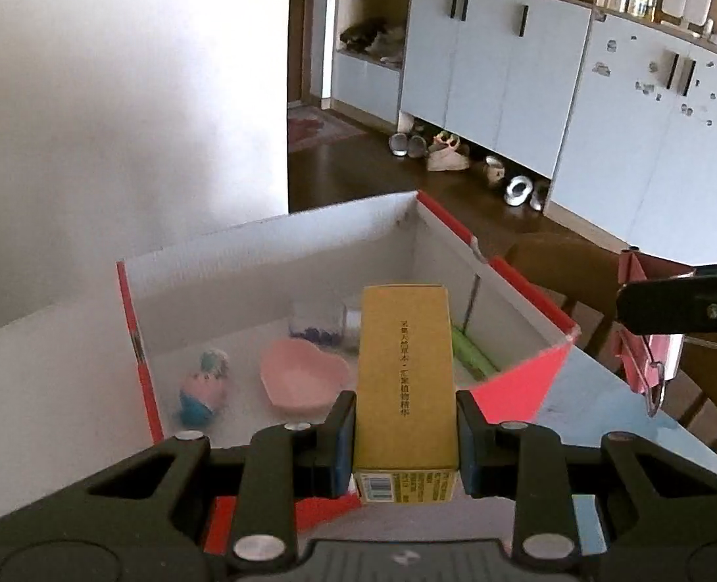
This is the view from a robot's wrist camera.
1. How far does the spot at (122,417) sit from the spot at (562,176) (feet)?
6.5 ft
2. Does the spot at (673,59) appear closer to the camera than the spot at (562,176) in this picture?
yes
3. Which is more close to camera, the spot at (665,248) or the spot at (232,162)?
the spot at (232,162)
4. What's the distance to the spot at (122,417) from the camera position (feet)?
1.2 ft
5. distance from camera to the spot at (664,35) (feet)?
4.4 ft
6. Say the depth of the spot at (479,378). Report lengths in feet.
1.3 ft
